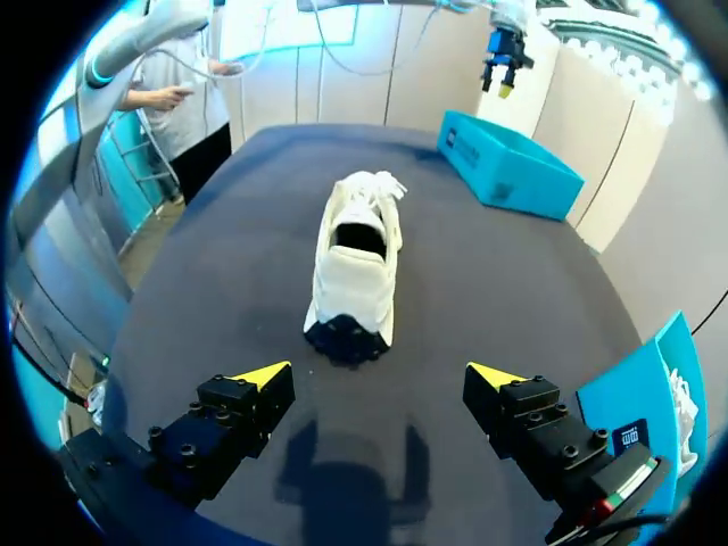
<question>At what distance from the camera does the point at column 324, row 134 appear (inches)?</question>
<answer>It's about 26.5 in away.</answer>
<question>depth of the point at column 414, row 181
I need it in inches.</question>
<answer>19.5 in or so.</answer>
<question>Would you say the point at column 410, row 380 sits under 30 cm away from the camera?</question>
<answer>Yes.</answer>
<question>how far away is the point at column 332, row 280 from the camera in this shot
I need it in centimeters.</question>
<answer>About 16.6 cm.</answer>
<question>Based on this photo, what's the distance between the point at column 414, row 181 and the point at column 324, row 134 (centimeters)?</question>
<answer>They're about 40.8 cm apart.</answer>
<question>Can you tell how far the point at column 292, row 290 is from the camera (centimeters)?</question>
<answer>About 27.7 cm from the camera.</answer>
